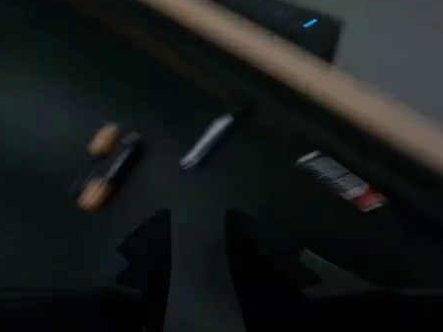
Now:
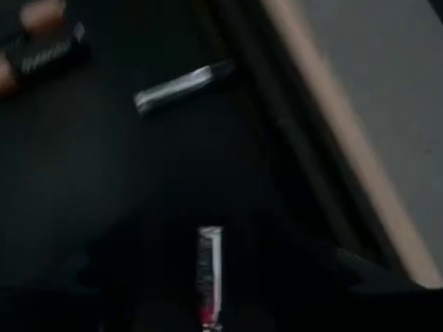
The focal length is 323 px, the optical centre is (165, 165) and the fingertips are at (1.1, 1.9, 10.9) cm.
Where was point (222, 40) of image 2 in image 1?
[223, 91]
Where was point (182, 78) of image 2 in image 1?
[207, 131]
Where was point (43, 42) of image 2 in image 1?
[114, 155]
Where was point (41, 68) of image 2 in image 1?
[119, 170]
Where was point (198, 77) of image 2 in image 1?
[218, 124]
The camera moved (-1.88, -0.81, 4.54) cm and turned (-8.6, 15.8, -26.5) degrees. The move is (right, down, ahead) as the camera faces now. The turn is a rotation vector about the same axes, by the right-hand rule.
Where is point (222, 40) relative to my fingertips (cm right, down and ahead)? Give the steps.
In image 1: (223, 91)
Lens distortion: small
Corrected for the turn = (223, 91) rotated by (8.6, -15.8, 26.5) degrees = (175, 56)
Parallax in x = 175 - 222 = -47 px
Pixels from centre = 175 - 165 = 10 px
Depth = (focal length * move right - pixels from centre * move ahead) / parallax = (323 * (-1.88) - 10 * 4.54) / (-47) = (-607.24 - 45.4) / (-47) = -652.64 / (-47) = 13.9 cm
Right of the camera = (x - centre x) * depth / focal length = (222 - 165) * 13.9 / 323 = 2.5 cm
Down from the camera = (y - centre y) * depth / focal length = (40 - 165) * 13.9 / 323 = -5.4 cm
From the fingertips = (right, down, depth) - fingertips = (2.5, -5.4, 13.9) - (1.1, 1.9, 10.9) = (1.4, -7.3, 3.0) cm
Between the fingers? no
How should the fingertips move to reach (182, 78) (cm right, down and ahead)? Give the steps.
In image 1: (207, 131)
Lens distortion: small
Corrected for the turn = (207, 131) rotated by (8.6, -15.8, 26.5) degrees = (143, 85)
Parallax in x = 143 - 182 = -39 px
Pixels from centre = 143 - 165 = -22 px
Depth = (focal length * move right - pixels from centre * move ahead) / parallax = (323 * (-1.88) - (-22) * 4.54) / (-39) = (-607.24 - (-99.88)) / (-39) = -507.36 / (-39) = 13.0 cm
Right of the camera = (x - centre x) * depth / focal length = (182 - 165) * 13.0 / 323 = 0.7 cm
Down from the camera = (y - centre y) * depth / focal length = (78 - 165) * 13.0 / 323 = -3.5 cm
From the fingertips = (right, down, depth) - fingertips = (0.7, -3.5, 13.0) - (1.1, 1.9, 10.9) = (-0.4, -5.4, 2.1) cm
Between the fingers? no
